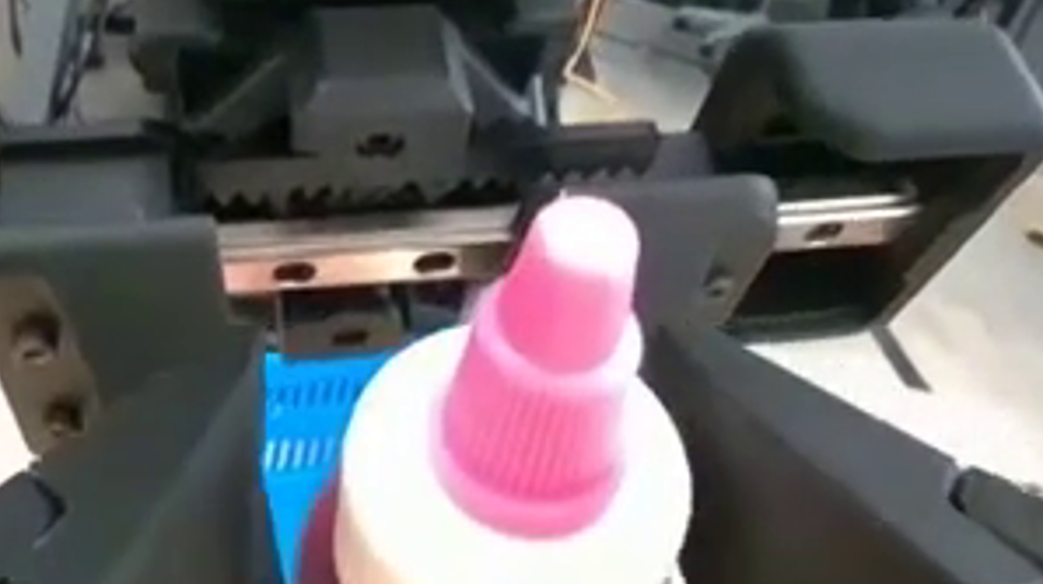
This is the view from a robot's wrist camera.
Do you know how wide the pink nozzle located at (554, 351) is? [centimetres] A rough figure will do.
Answer: 1
The pink nozzle located at (554, 351) — depth? [centimetres] A rough figure will do.
Answer: 7
